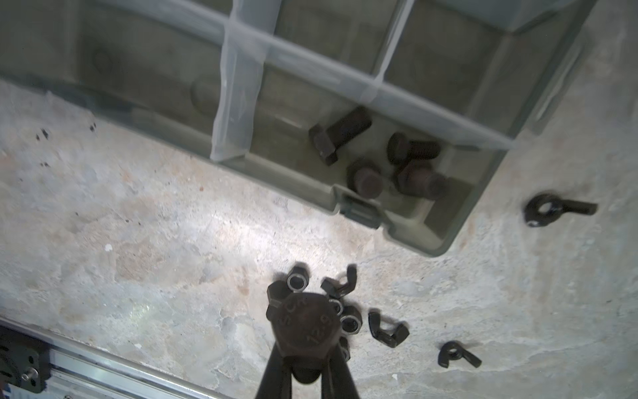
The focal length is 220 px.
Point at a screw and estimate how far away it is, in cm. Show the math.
Pixel: (404, 150)
Endpoints: (387, 145), (434, 157)
Size in the image = √((434 - 387)² + (157 - 145)²) = 49 px
True size ≈ 3.4 cm
Depth = focal length · true size / size in the image = 220 · 3.4 / 49 = 15.3 cm
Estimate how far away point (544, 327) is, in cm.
19.1
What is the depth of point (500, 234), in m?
0.174
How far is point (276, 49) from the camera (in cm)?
12.0
